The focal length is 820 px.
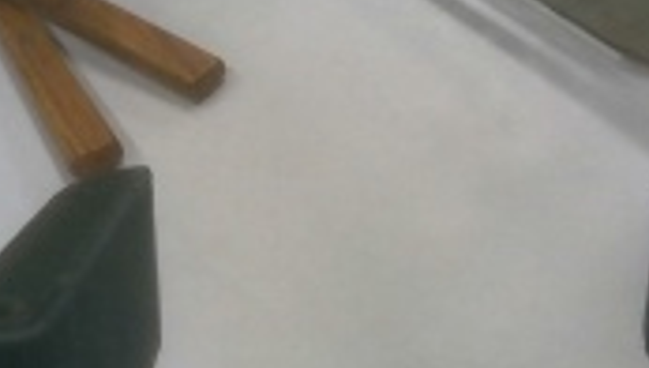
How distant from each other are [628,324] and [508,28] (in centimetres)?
11.1

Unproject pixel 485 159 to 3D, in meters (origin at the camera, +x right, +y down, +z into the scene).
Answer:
(0.046, -0.007, 0.233)

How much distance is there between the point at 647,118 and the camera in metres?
0.239

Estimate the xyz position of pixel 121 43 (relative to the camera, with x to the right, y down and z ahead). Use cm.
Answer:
(-6.3, -4.4, 25.5)

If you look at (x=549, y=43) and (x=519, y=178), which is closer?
(x=519, y=178)

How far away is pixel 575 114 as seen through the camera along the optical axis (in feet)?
0.794

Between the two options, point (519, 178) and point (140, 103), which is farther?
point (140, 103)

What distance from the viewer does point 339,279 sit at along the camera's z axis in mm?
211

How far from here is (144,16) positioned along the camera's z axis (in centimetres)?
28.3

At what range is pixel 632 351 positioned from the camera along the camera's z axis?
0.194m

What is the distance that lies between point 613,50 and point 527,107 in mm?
38

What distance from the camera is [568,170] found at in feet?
0.751

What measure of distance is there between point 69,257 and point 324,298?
13.6 centimetres

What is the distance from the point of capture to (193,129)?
0.248m

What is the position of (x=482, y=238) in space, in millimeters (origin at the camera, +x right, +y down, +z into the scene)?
(42, 14, 217)

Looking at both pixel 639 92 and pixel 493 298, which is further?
pixel 639 92

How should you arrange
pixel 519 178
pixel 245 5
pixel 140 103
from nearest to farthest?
pixel 519 178, pixel 140 103, pixel 245 5

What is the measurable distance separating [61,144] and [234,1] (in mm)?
86

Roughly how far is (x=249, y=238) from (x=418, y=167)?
52 millimetres

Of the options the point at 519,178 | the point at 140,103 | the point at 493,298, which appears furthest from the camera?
the point at 140,103

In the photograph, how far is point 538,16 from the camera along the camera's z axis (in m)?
0.269

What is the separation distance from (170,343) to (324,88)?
0.311 feet

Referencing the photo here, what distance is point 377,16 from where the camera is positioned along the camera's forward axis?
0.903 feet
